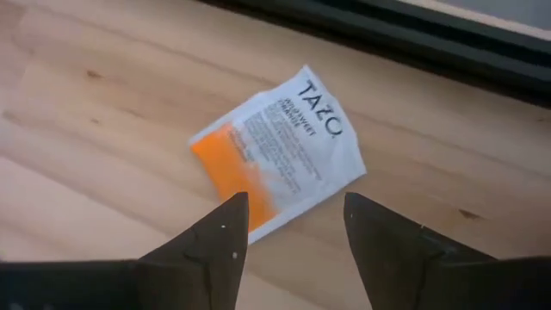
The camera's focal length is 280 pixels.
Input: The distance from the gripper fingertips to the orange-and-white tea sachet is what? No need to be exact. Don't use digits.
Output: Forty-three millimetres.
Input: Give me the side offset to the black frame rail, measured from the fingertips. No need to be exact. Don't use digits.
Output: Right fifty-eight millimetres.
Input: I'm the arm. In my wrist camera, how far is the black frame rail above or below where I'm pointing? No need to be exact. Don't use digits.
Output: Up sixty-four millimetres.
